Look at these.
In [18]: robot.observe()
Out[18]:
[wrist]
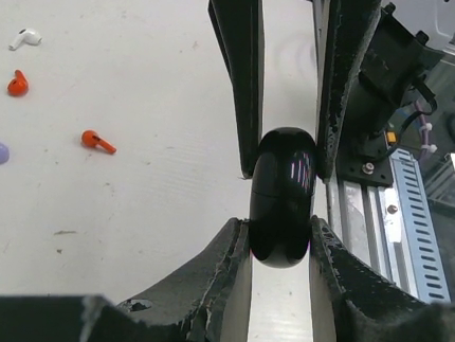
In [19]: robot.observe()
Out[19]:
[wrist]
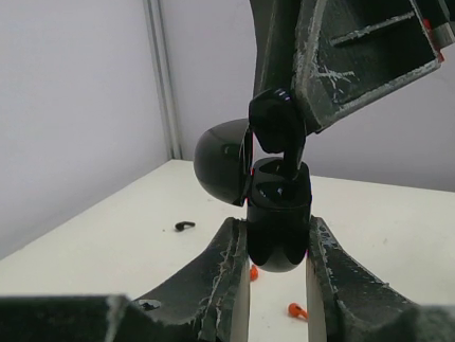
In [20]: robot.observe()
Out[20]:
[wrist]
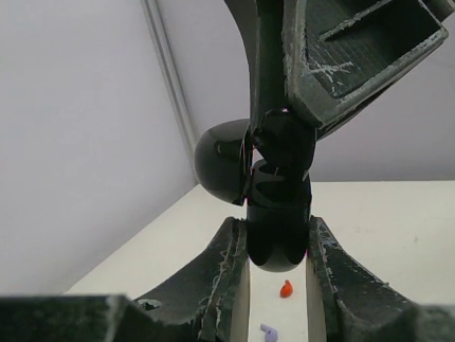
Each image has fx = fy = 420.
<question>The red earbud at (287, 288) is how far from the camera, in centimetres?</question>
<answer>56.1 cm</answer>
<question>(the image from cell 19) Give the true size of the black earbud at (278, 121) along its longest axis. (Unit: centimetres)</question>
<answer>2.4 cm</answer>
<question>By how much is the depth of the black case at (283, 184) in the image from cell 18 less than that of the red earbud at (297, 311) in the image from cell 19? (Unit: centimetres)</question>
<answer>35.1 cm</answer>
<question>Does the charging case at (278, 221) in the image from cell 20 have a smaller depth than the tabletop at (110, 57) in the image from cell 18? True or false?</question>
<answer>True</answer>
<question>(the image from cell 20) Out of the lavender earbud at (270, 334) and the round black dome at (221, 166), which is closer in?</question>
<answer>The round black dome</answer>
